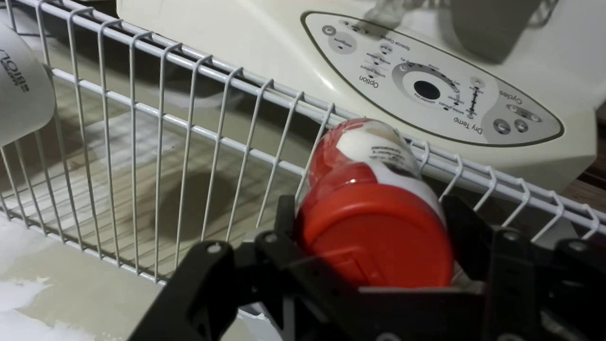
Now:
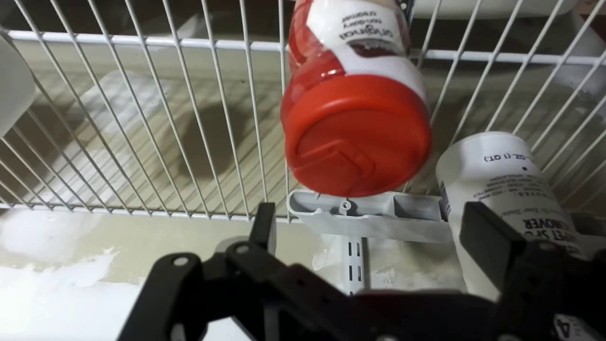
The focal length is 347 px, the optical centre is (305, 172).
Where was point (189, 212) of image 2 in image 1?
[139, 269]
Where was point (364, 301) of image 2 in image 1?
on the gripper
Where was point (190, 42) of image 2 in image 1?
[201, 130]
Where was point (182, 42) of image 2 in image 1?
[194, 128]
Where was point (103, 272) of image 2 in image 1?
[25, 301]
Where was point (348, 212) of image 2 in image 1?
hidden
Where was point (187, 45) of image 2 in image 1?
[197, 130]
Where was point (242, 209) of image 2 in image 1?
hidden
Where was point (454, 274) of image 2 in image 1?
out of view
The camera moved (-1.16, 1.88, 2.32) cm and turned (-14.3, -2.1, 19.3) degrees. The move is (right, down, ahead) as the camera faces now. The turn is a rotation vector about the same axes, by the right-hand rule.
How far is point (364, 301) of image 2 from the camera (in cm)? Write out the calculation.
Match in image 1: it moves with the camera, so can't triangulate
Depth by eye: about 8.9 cm
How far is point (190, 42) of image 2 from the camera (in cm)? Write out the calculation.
Match in image 1: (201, 130)
Lens distortion: small
With the camera's turn undone = (201, 130) rotated by (14.3, 2.1, -19.3) degrees = (187, 78)
Parallax in y = 78 - 42 = 36 px
Pixels from centre = 78 - 172 = -94 px
Depth = (focal length * move down - pixels from centre * move ahead) / parallax = (347 * 1.88 - (-94) * 2.32) / 36 = (652.36 - (-218.08)) / 36 = 870.44 / 36 = 24.2 cm
